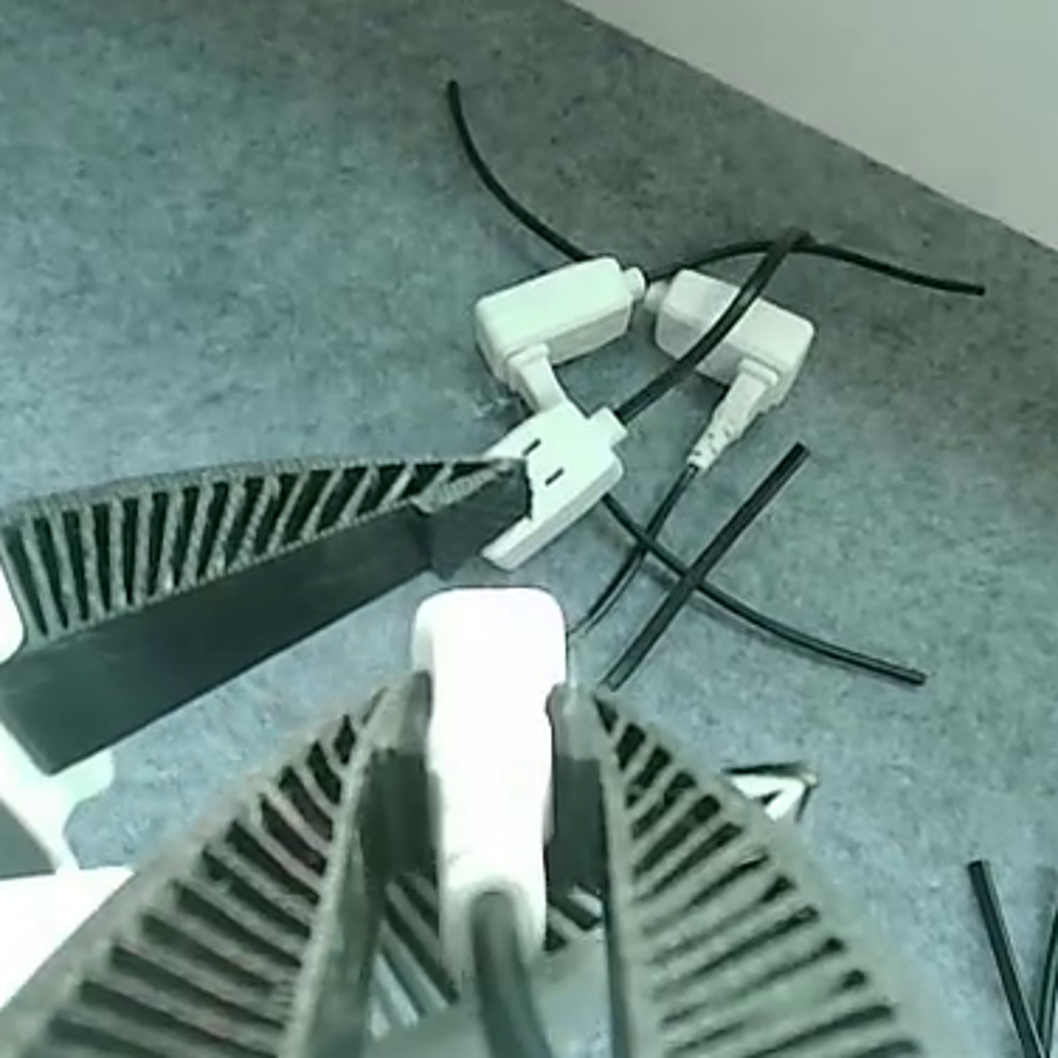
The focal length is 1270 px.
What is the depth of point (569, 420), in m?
0.40
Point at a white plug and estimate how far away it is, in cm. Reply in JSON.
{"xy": [485, 642], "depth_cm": 12.0}
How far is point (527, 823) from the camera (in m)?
0.11
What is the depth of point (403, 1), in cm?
50.7
